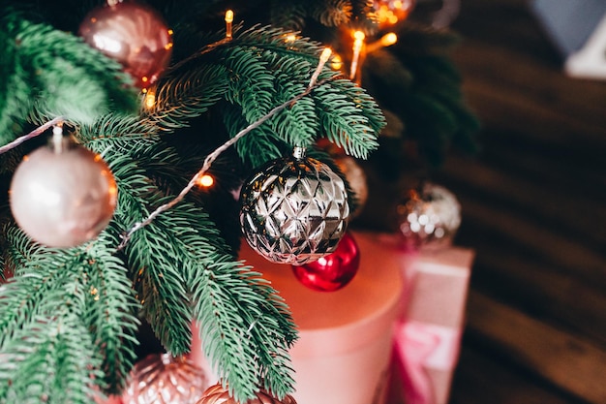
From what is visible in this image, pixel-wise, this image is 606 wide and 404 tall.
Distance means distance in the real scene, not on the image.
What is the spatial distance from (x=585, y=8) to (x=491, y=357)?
1.38m

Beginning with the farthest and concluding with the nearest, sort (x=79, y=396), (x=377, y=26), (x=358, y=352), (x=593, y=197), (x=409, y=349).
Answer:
(x=593, y=197)
(x=409, y=349)
(x=358, y=352)
(x=377, y=26)
(x=79, y=396)

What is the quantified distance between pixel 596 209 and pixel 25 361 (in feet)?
4.42

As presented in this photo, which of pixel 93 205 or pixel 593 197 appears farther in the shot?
pixel 593 197

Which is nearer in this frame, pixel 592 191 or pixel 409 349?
pixel 409 349

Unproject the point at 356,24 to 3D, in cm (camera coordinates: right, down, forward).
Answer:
(5, -16, 51)

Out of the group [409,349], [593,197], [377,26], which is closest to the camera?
[377,26]

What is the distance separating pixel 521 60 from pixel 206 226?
1959 millimetres

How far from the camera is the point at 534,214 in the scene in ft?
4.31

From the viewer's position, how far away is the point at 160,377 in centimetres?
53

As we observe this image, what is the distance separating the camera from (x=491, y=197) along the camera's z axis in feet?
4.50

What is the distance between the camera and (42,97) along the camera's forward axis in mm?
379

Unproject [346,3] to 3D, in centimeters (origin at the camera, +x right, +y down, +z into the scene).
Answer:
(4, -18, 49)

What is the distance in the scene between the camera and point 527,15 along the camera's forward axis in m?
2.50

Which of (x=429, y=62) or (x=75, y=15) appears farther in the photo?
(x=429, y=62)

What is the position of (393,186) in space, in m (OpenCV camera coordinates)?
(0.23, -0.04, 1.38)

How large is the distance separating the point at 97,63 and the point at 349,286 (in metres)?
0.40

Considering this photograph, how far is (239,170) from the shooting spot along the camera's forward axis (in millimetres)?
509

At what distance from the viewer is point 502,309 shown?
1.05 meters

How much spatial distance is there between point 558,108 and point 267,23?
1.50m

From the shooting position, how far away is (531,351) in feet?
3.15

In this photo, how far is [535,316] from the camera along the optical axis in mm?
1034

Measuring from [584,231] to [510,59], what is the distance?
1.05 metres
